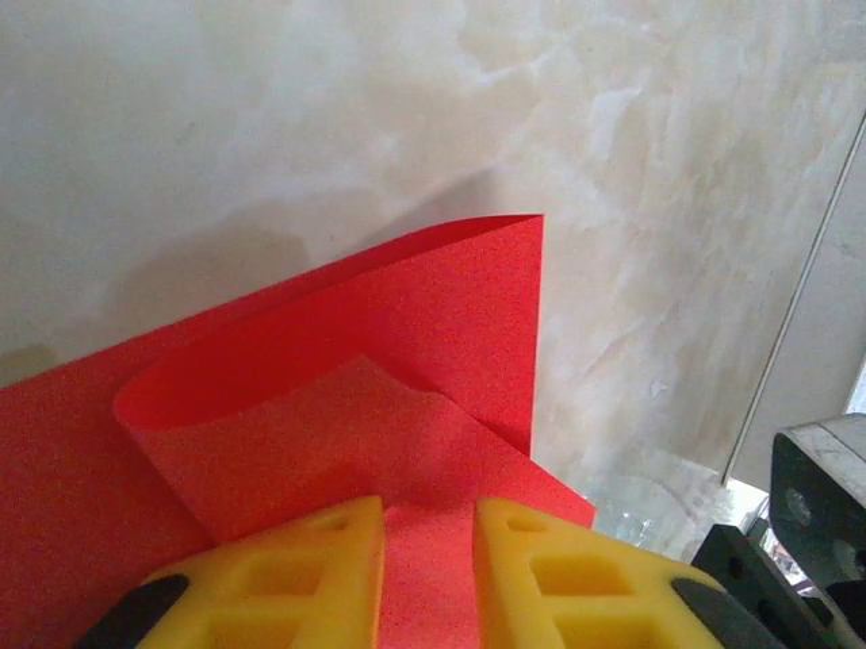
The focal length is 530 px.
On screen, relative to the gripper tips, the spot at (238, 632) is lower.
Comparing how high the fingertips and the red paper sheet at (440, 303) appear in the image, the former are lower.
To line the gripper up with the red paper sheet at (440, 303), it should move 0.2 cm right and 3.9 cm up.
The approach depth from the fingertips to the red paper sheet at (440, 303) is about 0.8 cm.
